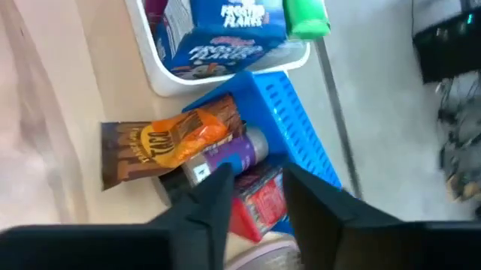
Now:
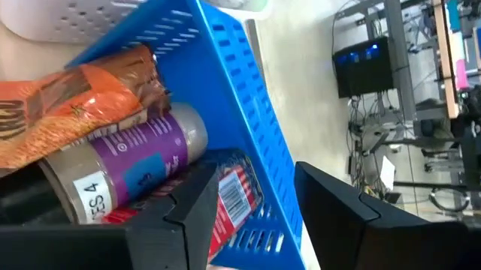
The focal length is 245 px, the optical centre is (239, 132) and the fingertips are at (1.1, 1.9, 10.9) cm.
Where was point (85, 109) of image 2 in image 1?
[200, 136]
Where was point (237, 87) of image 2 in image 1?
[282, 120]
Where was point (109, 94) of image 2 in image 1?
[212, 127]
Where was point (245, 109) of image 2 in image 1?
[288, 133]
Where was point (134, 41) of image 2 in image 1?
[225, 94]
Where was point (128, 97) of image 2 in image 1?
[222, 127]
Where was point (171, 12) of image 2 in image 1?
[245, 83]
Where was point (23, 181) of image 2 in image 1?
[175, 173]
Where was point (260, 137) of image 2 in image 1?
[299, 148]
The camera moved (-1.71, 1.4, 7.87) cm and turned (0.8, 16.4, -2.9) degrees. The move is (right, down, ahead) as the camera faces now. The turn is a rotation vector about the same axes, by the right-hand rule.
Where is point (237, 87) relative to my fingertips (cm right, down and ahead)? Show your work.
In image 1: (282, 120)
Lens distortion: small
Corrected for the turn = (282, 120) rotated by (-0.8, -16.4, 2.9) degrees = (212, 124)
Shift in y = 124 - 87 = 37 px
Pixels from centre = 124 - 132 = -8 px
Depth = (focal length * move down - pixels from centre * move ahead) / shift = (245 * 1.4 - (-8) * 7.87) / 37 = (343 - (-62.96)) / 37 = 405.96 / 37 = 11.0 cm
Right of the camera = (x - centre x) * depth / focal length = (237 - 239) * 11.0 / 245 = -0.1 cm
Down from the camera = (y - centre y) * depth / focal length = (87 - 132) * 11.0 / 245 = -2.0 cm
Offset = (right, down, depth) - fingertips = (-0.1, -2.0, 11.0) - (1.1, 1.9, 10.9) = (-1.2, -3.9, 0.1) cm
Between the fingers? no
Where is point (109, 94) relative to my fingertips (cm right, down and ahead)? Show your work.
In image 1: (212, 127)
Lens distortion: small
Corrected for the turn = (212, 127) rotated by (-0.8, -16.4, 2.9) degrees = (137, 127)
Shift in y = 127 - 94 = 33 px
Pixels from centre = 127 - 132 = -5 px
Depth = (focal length * move down - pixels from centre * move ahead) / shift = (245 * 1.4 - (-5) * 7.87) / 33 = (343 - (-39.35)) / 33 = 382.35 / 33 = 11.6 cm
Right of the camera = (x - centre x) * depth / focal length = (109 - 239) * 11.6 / 245 = -6.2 cm
Down from the camera = (y - centre y) * depth / focal length = (94 - 132) * 11.6 / 245 = -1.8 cm
Offset = (right, down, depth) - fingertips = (-6.2, -1.8, 11.6) - (1.1, 1.9, 10.9) = (-7.3, -3.7, 0.7) cm
Between the fingers? no
